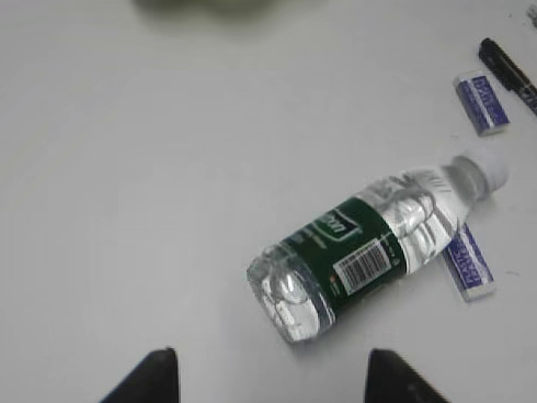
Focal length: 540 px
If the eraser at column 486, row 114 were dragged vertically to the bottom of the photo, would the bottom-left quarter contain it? no
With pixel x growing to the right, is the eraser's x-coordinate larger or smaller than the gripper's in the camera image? larger
